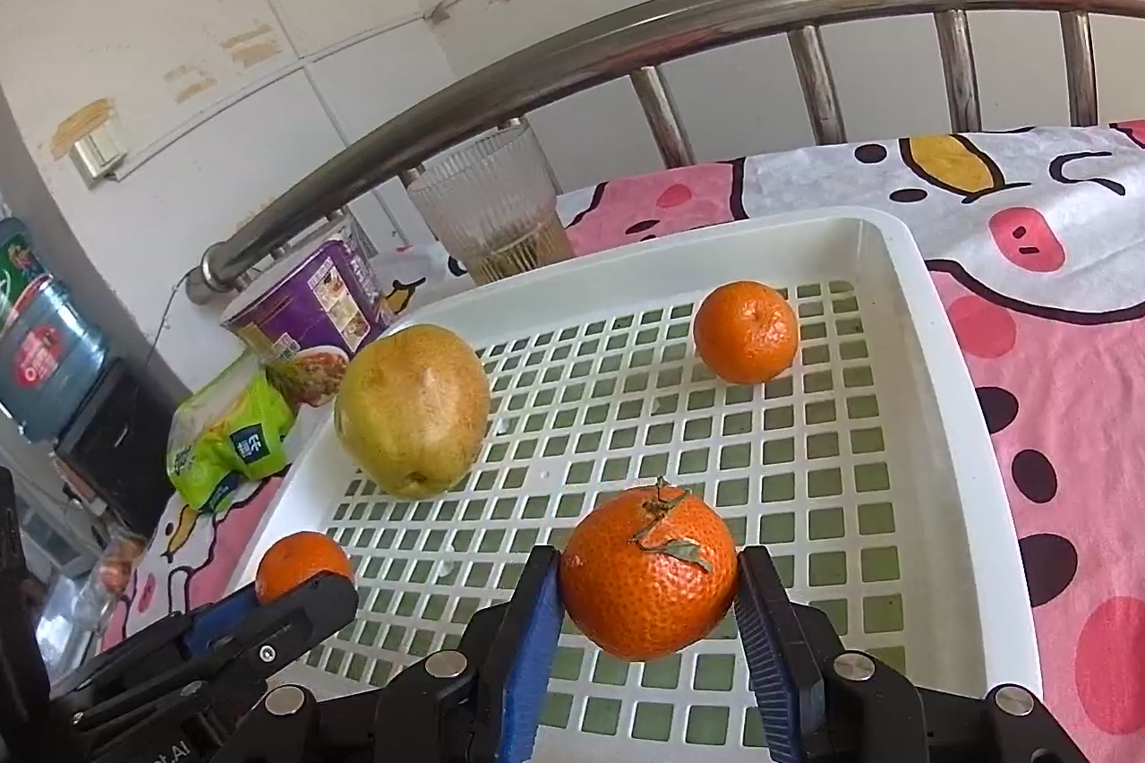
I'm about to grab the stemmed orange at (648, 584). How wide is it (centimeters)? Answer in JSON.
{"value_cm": 3.7}

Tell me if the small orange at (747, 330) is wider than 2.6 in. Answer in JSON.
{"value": false}

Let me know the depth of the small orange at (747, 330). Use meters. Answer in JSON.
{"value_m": 0.190}

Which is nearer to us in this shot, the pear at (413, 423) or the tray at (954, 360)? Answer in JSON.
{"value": "tray"}

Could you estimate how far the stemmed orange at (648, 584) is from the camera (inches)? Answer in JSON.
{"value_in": 3.9}

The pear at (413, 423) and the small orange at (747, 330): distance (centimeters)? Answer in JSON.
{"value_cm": 13.0}

